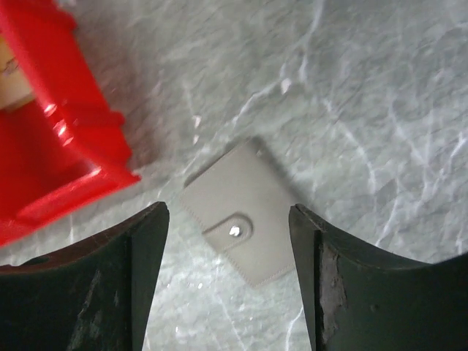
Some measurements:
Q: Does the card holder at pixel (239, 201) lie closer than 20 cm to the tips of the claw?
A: Yep
